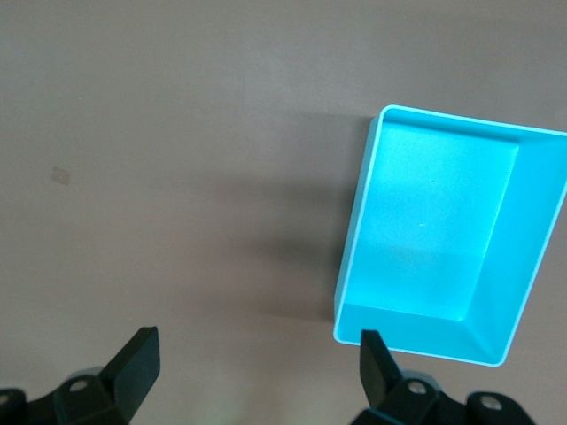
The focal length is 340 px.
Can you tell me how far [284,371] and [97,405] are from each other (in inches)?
21.87

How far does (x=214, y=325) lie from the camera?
0.587 m

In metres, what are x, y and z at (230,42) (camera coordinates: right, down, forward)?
(-0.077, -0.238, 0.475)

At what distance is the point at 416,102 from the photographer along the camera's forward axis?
1.584 ft

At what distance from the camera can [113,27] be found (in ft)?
1.565

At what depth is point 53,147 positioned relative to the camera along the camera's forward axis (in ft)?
1.718

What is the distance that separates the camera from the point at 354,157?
19.93 inches

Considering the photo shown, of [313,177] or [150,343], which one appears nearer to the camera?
[150,343]

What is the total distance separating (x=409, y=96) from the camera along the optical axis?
48.2 centimetres

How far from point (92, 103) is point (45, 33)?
0.360ft

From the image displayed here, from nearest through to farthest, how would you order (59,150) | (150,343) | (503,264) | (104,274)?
(150,343)
(503,264)
(59,150)
(104,274)

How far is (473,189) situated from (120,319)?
24.23 inches

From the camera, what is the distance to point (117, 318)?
59.3cm

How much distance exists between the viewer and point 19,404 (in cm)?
10.1

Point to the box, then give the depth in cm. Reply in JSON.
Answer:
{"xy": [443, 221], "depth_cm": 52.4}

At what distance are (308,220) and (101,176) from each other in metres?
0.330

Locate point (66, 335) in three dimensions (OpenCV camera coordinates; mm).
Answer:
(-391, 217, 607)

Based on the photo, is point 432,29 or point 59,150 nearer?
point 432,29
